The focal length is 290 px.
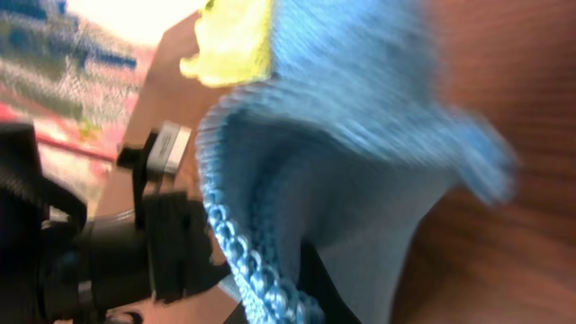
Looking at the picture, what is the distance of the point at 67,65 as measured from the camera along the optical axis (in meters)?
0.842

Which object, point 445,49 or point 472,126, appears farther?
point 445,49

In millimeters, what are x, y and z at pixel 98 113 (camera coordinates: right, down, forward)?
(-584, -147, 906)

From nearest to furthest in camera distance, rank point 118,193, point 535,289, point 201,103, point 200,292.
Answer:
point 535,289, point 200,292, point 201,103, point 118,193

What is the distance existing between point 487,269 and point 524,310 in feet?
0.067

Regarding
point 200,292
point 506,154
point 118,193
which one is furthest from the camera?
point 118,193

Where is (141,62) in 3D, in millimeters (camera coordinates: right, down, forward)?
(-460, -314, 929)

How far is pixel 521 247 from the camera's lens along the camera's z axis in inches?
5.53

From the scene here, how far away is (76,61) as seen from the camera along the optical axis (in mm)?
851

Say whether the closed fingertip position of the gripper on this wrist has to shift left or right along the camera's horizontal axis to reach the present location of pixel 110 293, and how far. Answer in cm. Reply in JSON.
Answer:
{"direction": "left", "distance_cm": 10.4}

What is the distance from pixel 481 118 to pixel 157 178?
22.3 cm

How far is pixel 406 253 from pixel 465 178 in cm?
5.5

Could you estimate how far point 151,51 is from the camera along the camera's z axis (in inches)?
36.76

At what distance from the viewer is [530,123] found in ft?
0.500

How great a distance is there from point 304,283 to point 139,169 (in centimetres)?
18.7

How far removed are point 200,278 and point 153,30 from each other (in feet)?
2.887

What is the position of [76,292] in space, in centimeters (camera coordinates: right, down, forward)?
(-11.8, 7.5, 16.4)

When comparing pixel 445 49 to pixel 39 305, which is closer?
pixel 39 305

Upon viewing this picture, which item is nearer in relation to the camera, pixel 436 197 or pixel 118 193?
pixel 436 197

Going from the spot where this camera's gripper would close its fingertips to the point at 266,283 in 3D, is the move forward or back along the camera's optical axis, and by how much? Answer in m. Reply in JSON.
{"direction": "back", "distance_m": 0.028}

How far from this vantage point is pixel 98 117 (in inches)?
35.75

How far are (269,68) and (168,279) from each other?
240 millimetres

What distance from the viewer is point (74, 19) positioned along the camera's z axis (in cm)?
82.4

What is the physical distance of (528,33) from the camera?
16.6cm

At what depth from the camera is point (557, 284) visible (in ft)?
0.422

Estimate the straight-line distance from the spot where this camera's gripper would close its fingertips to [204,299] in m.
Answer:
0.249

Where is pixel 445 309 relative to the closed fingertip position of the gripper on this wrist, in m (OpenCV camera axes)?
(0.086, 0.044, 0.060)
